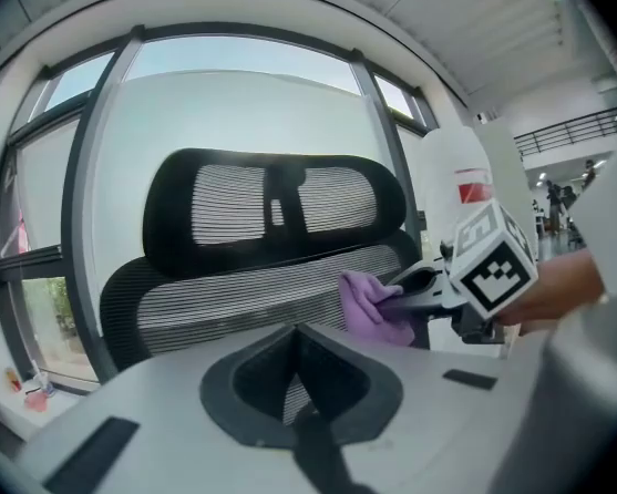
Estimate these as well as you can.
* **the surface at (402,114) distance from viewpoint (meters):** 1.021
* **the surface at (408,137) z-depth (meters):** 1.127
* **the surface at (281,218) depth estimate (meters):** 0.235
* **the surface at (408,137) distance from the surface at (216,331) (meters):** 1.666
